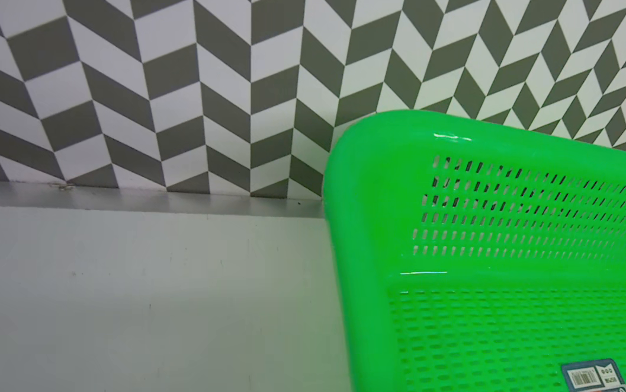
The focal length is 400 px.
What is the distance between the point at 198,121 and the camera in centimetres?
27.6

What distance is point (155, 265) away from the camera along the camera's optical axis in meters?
0.265

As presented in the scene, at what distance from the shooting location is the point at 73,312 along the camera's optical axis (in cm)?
23.8

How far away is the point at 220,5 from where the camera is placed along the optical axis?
231 mm

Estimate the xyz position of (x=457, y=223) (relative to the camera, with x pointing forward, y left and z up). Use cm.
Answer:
(25.3, -9.7, -1.7)

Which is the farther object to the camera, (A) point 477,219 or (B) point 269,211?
(B) point 269,211

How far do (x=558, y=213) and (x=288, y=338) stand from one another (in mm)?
199

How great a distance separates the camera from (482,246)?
266 millimetres

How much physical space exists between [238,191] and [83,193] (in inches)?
3.57

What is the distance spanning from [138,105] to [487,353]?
0.256 meters

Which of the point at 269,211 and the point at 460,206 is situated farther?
the point at 269,211

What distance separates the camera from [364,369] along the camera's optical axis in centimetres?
13.4

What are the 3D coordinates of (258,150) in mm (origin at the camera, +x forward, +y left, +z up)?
(294, 33, 27)

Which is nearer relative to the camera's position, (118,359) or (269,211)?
(118,359)

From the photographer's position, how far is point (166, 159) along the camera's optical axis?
0.959 ft

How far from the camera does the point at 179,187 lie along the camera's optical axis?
1.009 ft

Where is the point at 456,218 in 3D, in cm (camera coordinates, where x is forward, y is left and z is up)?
(25.0, -9.5, -1.3)

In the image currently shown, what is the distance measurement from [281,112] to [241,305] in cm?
11.6

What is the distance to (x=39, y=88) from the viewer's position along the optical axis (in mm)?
255

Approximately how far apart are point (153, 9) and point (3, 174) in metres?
0.141

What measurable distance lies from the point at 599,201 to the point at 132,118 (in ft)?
0.997
